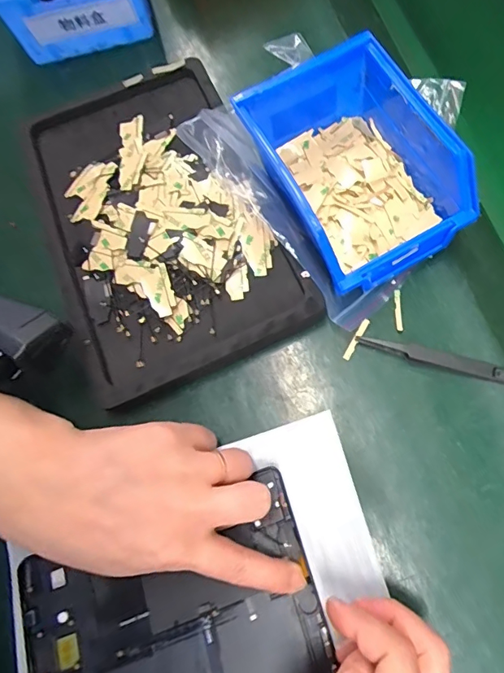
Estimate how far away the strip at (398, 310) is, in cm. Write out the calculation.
Endpoints: (396, 290), (400, 332)
Real size ~ 2.9 cm
Size in the image = sqrt((400 - 396)**2 + (332 - 290)**2) = 42 px
Focal length ~ 460 px
Depth = focal length * real size / size in the image = 460 * 2.9 / 42 = 31.8 cm
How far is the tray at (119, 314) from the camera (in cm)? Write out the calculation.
Endpoints: (101, 95), (218, 368)
Real size ~ 22.2 cm
Size in the image = sqrt((218 - 101)**2 + (368 - 95)**2) = 297 px
Depth = focal length * real size / size in the image = 460 * 22.2 / 297 = 34.4 cm
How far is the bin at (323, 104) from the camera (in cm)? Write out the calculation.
Endpoints: (313, 58), (426, 259)
Real size ~ 15.7 cm
Size in the image = sqrt((426 - 313)**2 + (259 - 58)**2) = 231 px
Depth = focal length * real size / size in the image = 460 * 15.7 / 231 = 31.3 cm
